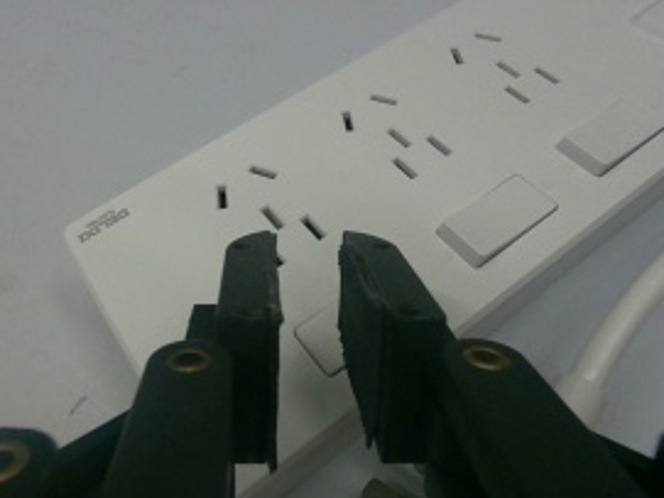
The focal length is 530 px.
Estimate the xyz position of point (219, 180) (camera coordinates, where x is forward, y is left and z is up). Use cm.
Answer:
(14.6, 3.2, 1.9)

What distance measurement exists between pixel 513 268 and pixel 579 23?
0.10 metres

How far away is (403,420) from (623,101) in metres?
0.13

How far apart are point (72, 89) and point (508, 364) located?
0.20 metres

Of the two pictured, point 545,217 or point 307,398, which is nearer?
point 307,398

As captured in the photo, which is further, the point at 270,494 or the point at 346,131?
the point at 346,131

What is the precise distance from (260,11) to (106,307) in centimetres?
15.8

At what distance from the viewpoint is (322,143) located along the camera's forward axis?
15.4cm

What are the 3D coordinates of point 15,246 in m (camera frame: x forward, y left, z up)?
(0.162, 0.103, 0.001)

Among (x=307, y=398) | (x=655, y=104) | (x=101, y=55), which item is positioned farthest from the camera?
(x=101, y=55)

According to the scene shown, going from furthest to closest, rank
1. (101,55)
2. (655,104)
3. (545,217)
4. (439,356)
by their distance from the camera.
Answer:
1. (101,55)
2. (655,104)
3. (545,217)
4. (439,356)

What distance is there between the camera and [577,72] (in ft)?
0.56

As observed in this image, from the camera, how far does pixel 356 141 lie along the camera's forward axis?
6.06 inches

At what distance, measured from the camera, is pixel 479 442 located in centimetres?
6.0

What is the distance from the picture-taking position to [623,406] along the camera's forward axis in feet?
0.47

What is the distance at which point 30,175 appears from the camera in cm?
17.8

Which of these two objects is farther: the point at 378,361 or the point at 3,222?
the point at 3,222

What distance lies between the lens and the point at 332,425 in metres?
0.11

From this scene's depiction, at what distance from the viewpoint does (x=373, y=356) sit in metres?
0.08

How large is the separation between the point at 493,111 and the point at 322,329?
0.09 m

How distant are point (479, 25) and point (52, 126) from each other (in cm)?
15.6

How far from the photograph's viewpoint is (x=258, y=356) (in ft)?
0.24

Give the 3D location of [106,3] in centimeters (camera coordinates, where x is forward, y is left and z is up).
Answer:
(23.2, 10.4, 11.3)
